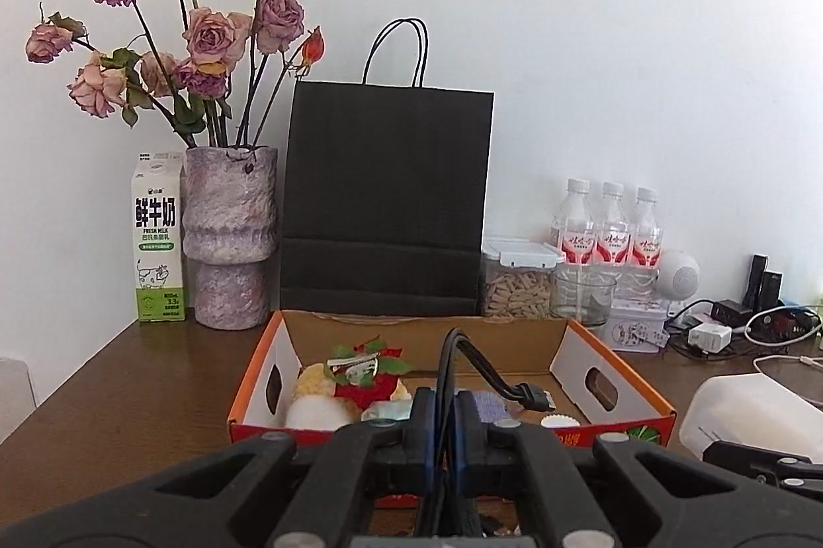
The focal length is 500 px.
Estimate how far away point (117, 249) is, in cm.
67.2
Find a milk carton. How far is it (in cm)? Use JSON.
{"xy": [157, 178], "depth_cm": 57.0}
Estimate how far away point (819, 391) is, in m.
0.539
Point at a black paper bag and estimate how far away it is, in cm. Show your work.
Pixel: (384, 178)
Edge pixels: (286, 160), (486, 173)
Apparent size = √((486 - 286)² + (173 - 160)²) = 200 px
Physical size ≈ 24.8 cm
Distance = focal length × physical size / apparent size = 500 × 24.8 / 200 = 62.0 cm
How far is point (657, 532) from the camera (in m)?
0.061
